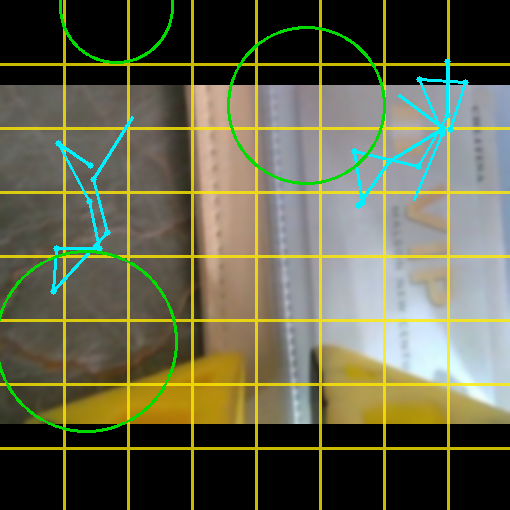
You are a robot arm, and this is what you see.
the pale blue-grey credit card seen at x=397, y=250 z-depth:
11 cm
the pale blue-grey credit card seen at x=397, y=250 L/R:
right
